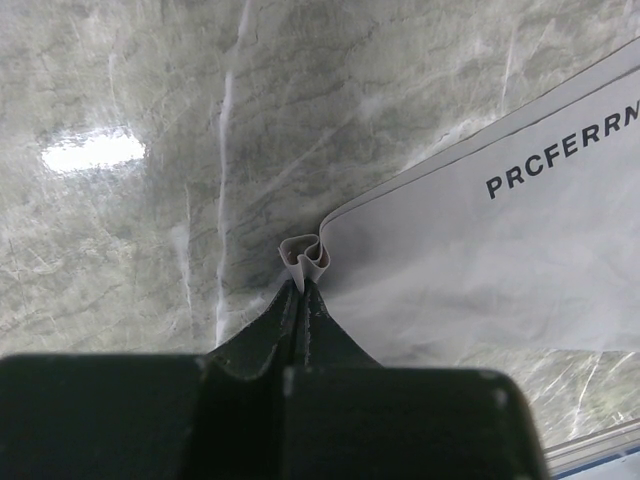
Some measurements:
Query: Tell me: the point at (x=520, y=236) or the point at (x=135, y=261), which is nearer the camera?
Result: The closer one is the point at (x=135, y=261).
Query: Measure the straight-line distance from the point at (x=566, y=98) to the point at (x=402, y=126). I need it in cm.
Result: Straight line: 6.1cm.
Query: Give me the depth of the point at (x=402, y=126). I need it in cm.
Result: The depth is 12.4cm.
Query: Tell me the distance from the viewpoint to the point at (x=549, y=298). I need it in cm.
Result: The camera is 18.8cm from the point at (x=549, y=298).
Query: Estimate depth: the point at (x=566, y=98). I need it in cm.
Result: Approximately 13.3cm.
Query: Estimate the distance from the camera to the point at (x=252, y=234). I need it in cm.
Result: 13.4cm.
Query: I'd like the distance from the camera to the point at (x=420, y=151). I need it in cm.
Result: Around 13.1cm.
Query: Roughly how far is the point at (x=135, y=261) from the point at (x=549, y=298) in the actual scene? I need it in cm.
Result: The distance is about 18.3cm.
